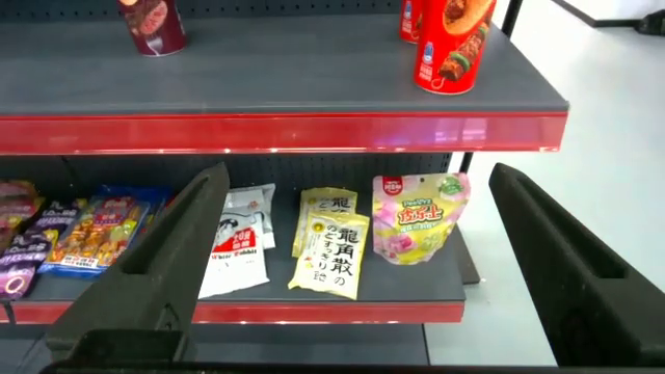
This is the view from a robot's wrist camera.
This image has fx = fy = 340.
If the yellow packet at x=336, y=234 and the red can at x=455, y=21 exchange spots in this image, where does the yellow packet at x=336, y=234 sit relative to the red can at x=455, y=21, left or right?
right
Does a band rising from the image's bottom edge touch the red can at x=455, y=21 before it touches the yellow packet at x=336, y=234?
no
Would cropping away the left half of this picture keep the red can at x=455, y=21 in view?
yes
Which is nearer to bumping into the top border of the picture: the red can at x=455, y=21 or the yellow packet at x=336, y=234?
the red can
